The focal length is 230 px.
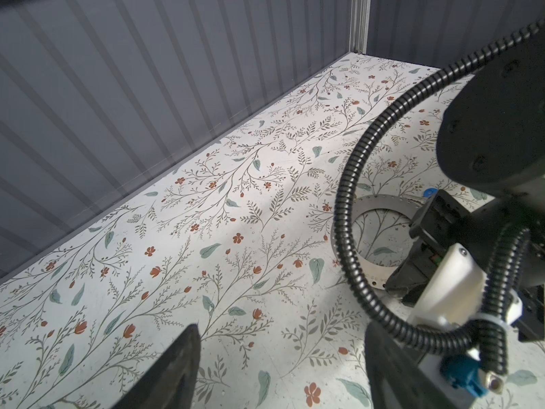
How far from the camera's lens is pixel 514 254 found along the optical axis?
113 mm

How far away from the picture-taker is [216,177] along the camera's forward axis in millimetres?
445

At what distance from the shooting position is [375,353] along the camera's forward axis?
0.081 metres

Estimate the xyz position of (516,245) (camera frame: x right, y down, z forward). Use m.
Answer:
(0.127, 0.020, 0.114)

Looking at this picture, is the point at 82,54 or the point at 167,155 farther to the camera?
the point at 167,155

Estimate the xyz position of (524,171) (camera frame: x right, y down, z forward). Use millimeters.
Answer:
(93, -11, 81)

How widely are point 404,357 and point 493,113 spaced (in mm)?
101

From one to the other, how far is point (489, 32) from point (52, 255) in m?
0.960

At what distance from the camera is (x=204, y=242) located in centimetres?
35.7

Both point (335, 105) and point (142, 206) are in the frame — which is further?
point (335, 105)

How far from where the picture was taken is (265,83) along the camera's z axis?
23.12 inches

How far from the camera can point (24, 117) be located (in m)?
0.350

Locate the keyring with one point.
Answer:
(378, 203)

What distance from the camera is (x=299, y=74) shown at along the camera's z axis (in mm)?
644

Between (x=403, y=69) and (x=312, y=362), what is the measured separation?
25.13 inches

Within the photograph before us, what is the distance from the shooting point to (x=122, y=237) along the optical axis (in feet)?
1.307

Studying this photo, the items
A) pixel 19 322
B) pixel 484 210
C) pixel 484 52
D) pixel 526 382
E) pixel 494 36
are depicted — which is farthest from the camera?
pixel 494 36

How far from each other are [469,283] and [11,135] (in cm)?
56.6
